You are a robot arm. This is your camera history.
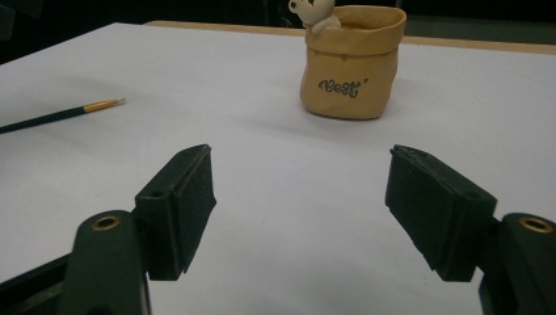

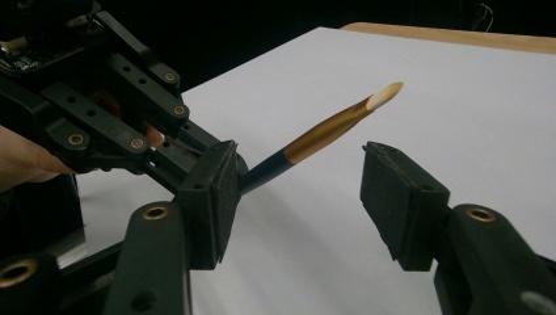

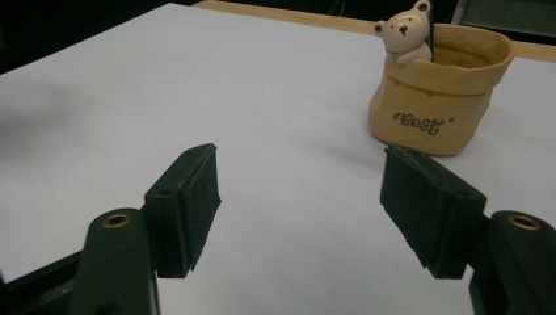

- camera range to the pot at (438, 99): 7 inches.
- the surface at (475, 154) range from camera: 9 inches.
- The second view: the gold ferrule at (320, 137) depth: 3 inches.
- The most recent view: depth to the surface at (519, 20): 50 inches.
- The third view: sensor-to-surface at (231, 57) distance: 15 inches.
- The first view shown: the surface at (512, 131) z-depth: 9 inches.
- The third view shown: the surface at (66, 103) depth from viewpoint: 14 inches.
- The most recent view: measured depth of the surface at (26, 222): 9 inches.
